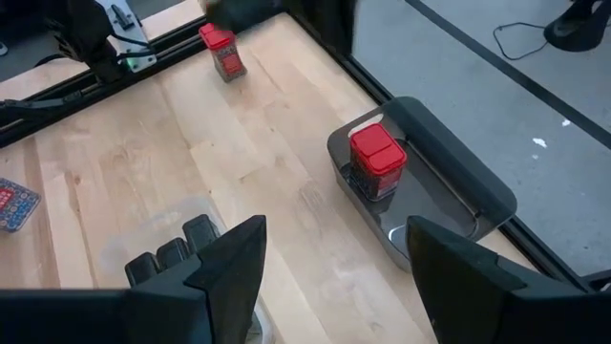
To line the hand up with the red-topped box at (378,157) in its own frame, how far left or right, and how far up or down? 0.071 m to the right, then 0.055 m down
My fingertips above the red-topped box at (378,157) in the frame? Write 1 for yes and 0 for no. 0
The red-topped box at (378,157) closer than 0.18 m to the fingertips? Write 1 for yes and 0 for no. 0
